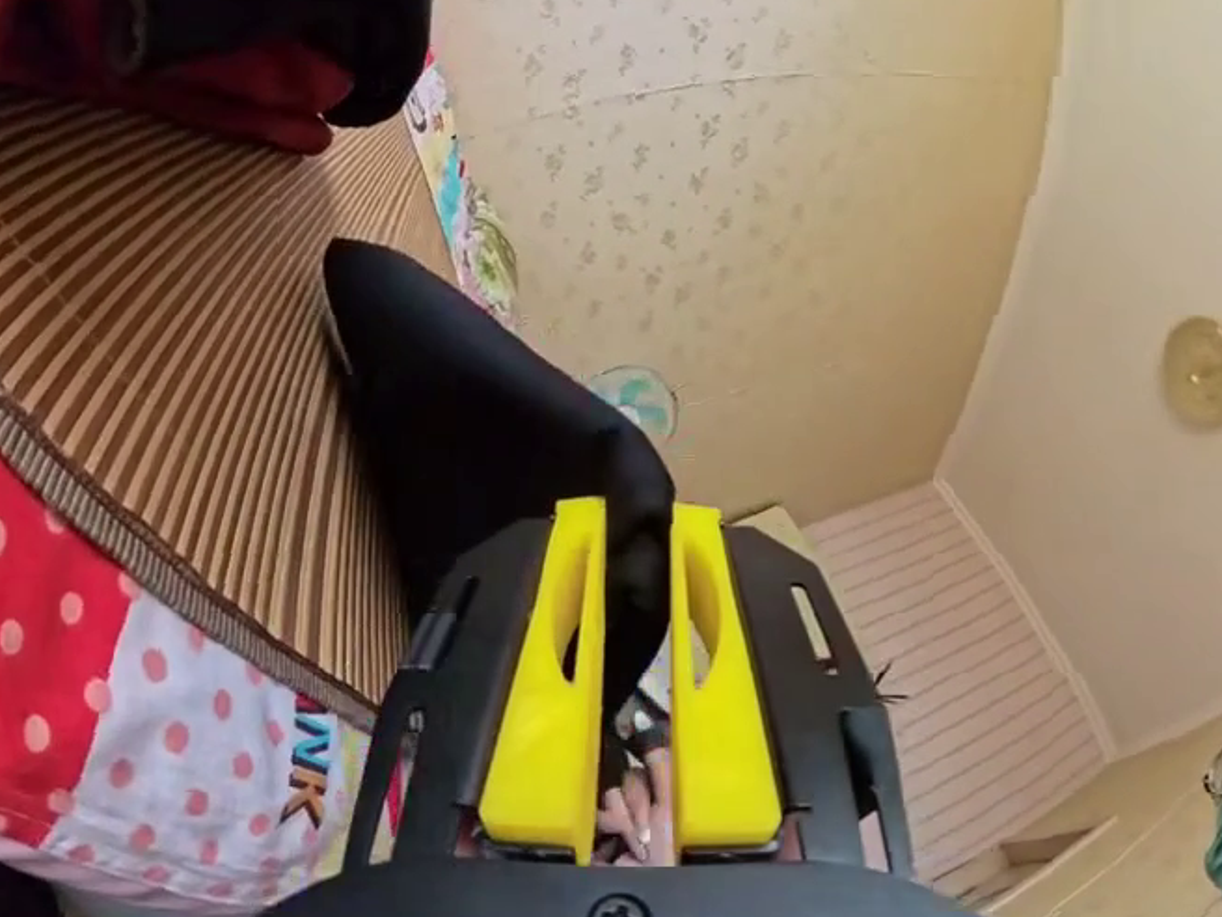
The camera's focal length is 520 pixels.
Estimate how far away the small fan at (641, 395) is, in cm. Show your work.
Actual size ≈ 37.0 cm
Endpoints: (609, 370), (674, 422)
Size in pixels = √((674 − 609)² + (422 − 370)²) = 83 px
Depth = focal length × actual size ÷ size in pixels = 520 × 37.0 ÷ 83 = 231.8 cm
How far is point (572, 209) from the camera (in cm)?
189.1
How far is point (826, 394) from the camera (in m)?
3.03
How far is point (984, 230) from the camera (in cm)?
237.0
